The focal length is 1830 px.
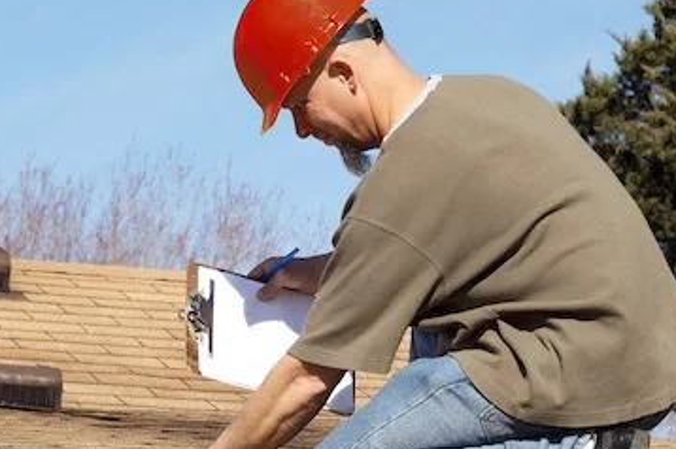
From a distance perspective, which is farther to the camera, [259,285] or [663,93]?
[663,93]

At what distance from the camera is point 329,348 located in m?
3.39

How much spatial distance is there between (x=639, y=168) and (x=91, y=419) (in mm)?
14239

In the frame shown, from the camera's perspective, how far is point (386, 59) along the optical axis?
3.67 meters

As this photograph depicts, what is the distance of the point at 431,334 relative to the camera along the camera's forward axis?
3877mm

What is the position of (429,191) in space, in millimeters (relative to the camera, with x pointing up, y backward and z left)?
(63, -3459, -173)

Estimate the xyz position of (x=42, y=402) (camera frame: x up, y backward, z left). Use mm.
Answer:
(-842, -8600, 1394)

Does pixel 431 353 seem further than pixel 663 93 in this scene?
No

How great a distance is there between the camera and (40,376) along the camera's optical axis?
28.2 feet

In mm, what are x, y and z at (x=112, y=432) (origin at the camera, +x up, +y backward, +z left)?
(-870, -7608, 941)

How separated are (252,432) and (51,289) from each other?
828 cm

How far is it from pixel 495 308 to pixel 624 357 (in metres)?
0.27

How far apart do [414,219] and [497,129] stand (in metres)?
0.27

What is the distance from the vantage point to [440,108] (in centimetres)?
356

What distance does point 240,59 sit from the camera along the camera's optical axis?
3.73 m

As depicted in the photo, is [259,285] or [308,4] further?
[259,285]

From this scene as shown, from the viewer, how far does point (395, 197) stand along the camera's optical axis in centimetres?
344

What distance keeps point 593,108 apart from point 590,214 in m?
19.4

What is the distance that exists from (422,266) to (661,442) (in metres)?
6.87

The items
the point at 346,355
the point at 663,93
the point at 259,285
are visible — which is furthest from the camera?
the point at 663,93

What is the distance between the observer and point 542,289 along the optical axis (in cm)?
358

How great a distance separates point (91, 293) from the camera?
11.7m

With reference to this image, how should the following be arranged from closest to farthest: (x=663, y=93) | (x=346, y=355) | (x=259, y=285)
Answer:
(x=346, y=355) < (x=259, y=285) < (x=663, y=93)
